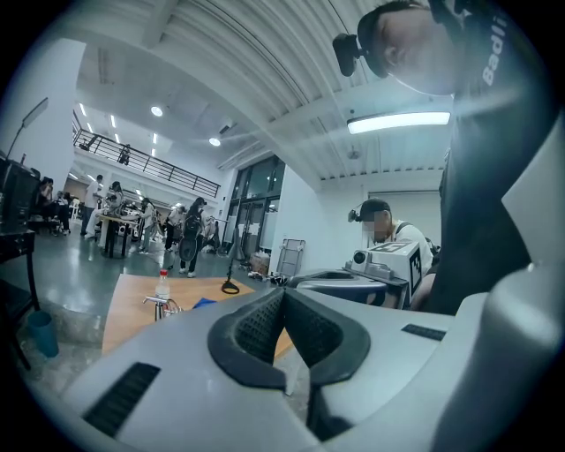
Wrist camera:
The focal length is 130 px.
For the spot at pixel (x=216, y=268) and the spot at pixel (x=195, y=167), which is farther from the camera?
spot at pixel (x=195, y=167)
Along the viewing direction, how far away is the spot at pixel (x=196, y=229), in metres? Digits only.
2.08
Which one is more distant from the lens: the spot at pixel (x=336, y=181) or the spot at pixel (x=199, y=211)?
spot at pixel (x=336, y=181)
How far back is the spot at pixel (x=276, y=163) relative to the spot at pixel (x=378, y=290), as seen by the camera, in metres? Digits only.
4.36
